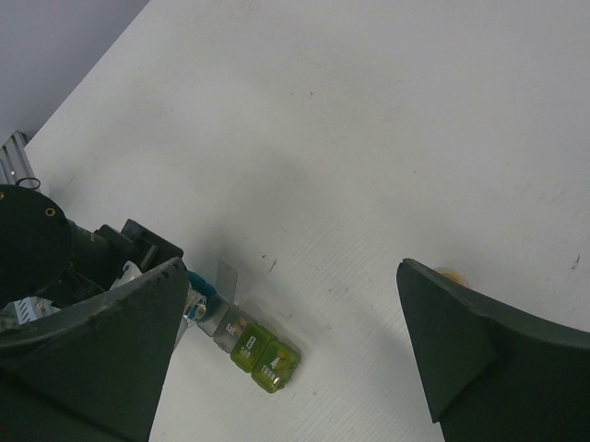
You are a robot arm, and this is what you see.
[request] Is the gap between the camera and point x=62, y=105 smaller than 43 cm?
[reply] no
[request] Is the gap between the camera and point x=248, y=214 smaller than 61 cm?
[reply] yes
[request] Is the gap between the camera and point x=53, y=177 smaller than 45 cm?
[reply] no
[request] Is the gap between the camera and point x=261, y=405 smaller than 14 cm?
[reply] no
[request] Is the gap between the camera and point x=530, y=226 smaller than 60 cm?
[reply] yes
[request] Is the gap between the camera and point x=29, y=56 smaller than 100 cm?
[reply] yes
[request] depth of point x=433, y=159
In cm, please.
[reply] 34.8
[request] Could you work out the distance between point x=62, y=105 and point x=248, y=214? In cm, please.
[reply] 54.9
